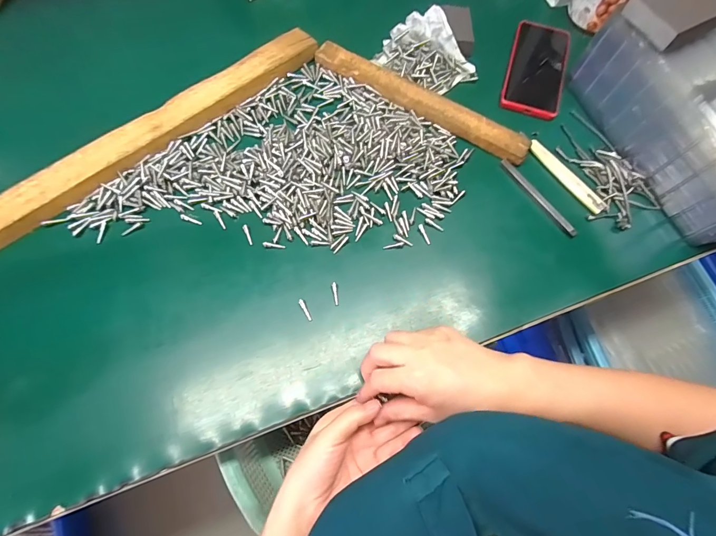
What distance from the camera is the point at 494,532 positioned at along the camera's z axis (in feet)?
0.636

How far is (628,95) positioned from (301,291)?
44.6 centimetres

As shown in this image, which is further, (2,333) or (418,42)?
(418,42)

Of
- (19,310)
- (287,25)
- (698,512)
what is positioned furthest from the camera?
(287,25)

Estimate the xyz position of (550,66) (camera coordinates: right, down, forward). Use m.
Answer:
(0.321, -0.336, 0.619)

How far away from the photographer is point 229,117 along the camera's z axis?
46.6 centimetres

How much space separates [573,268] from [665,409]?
178 mm

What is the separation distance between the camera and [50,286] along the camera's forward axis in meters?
0.379

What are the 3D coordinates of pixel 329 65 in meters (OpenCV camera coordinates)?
(-0.038, -0.271, 0.496)

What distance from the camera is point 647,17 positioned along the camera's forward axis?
40.2cm

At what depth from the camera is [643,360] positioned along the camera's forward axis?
0.669 m

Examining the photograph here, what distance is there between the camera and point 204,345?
0.374 metres

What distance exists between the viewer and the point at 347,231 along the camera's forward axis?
0.422 m

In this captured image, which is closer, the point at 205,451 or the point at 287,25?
the point at 205,451

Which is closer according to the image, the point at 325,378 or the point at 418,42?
the point at 325,378

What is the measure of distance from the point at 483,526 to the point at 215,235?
35.7cm

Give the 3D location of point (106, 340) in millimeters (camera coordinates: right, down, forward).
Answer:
(-247, 71, 364)

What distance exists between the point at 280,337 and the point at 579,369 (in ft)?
0.897

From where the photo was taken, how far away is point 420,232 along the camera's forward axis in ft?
1.411

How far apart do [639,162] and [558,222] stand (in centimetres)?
14.1

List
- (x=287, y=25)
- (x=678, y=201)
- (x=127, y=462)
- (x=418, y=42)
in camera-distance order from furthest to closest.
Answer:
(x=287, y=25)
(x=418, y=42)
(x=678, y=201)
(x=127, y=462)

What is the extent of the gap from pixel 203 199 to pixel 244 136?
0.099m

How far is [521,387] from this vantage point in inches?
11.83
